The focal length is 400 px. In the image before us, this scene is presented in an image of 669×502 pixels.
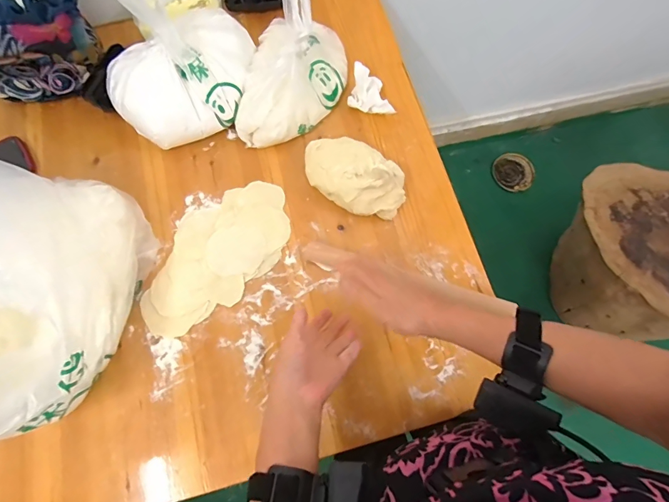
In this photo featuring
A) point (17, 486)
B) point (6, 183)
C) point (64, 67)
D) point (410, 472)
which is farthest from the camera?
point (64, 67)

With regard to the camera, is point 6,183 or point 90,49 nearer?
point 6,183

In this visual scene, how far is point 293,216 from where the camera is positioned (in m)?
0.608

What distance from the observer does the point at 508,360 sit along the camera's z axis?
36.2 cm

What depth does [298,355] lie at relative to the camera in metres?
0.413

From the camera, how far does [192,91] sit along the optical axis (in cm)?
58.2

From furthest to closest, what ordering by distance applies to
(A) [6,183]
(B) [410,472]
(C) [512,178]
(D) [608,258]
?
(C) [512,178]
(D) [608,258]
(A) [6,183]
(B) [410,472]

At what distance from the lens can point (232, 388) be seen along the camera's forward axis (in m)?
0.544

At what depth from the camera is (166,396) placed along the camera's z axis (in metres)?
0.538

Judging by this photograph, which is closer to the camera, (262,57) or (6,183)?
(6,183)

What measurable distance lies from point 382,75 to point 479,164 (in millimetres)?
844

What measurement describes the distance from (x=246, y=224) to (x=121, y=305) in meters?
0.196

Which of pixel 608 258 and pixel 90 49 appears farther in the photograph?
pixel 608 258

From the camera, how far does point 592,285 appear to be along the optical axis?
1.038 metres

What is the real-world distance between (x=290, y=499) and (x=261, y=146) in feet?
1.585

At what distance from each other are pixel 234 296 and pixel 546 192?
4.153 ft

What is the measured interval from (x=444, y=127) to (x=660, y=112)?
0.785 meters

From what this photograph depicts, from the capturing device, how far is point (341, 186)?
568mm

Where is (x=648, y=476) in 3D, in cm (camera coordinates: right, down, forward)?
(17.4, 12.5, 22.3)

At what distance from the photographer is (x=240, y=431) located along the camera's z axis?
0.528 metres

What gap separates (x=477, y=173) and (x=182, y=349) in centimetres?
118.8

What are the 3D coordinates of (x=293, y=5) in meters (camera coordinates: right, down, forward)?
(-0.056, -0.330, 0.541)

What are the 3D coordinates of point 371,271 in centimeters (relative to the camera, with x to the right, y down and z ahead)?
(4.1, 2.3, 44.8)
